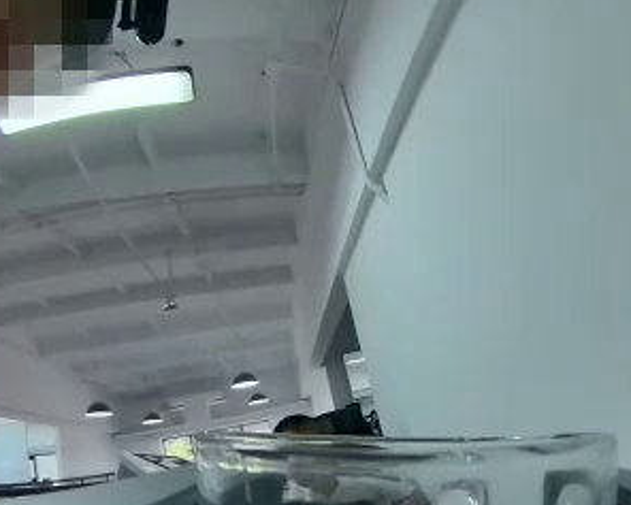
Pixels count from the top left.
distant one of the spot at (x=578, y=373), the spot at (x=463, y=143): spot at (x=463, y=143)
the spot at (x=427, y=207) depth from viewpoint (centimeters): 110
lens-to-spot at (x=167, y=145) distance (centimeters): 276
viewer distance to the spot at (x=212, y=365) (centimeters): 624
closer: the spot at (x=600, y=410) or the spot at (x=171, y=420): spot at (x=600, y=410)
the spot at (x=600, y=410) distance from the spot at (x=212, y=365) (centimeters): 664
